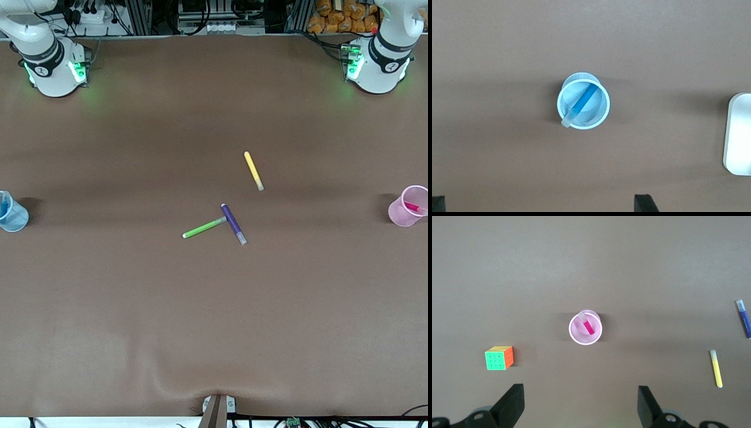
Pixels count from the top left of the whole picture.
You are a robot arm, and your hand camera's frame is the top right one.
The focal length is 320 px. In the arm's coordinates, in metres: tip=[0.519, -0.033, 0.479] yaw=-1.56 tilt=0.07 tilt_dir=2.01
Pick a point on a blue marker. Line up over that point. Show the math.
Blue marker: at (581, 102)
Going straight down, the gripper lands at: (567, 85)
Error right in the image ≈ 0.023 m
Error up in the image ≈ -0.039 m
Image right, in the arm's axes = (cos(yaw), sin(yaw)) = (cos(-1.56), sin(-1.56)) = (0.011, -1.000)
Image up, in the arm's axes = (-sin(yaw), cos(yaw)) = (1.000, 0.011)
Move = error right * image right + error up * image up = 0.023 * (0.011, -1.000) + (-0.039) * (1.000, 0.011) = (-0.039, -0.023) m
Goal = tip + move = (0.519, -0.033) + (-0.039, -0.023) = (0.480, -0.056) m
Distance to move = sqrt((-0.039)^2 + (-0.023)^2) = 0.045 m
Lined up before the move (within 0.02 m)? 0.045 >= 0.02, so no
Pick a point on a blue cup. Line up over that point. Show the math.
Blue cup: at (603, 115)
Going straight down, the gripper lands at: (567, 85)
Error right in the image ≈ 0.060 m
Error up in the image ≈ -0.054 m
Image right, in the arm's axes = (cos(yaw), sin(yaw)) = (cos(-1.56), sin(-1.56)) = (0.011, -1.000)
Image up, in the arm's axes = (-sin(yaw), cos(yaw)) = (1.000, 0.011)
Move = error right * image right + error up * image up = 0.060 * (0.011, -1.000) + (-0.054) * (1.000, 0.011) = (-0.053, -0.061) m
Goal = tip + move = (0.519, -0.033) + (-0.053, -0.061) = (0.466, -0.094) m
Distance to move = sqrt((-0.053)^2 + (-0.061)^2) = 0.081 m
Lined up before the move (within 0.02 m)? 0.081 >= 0.02, so no
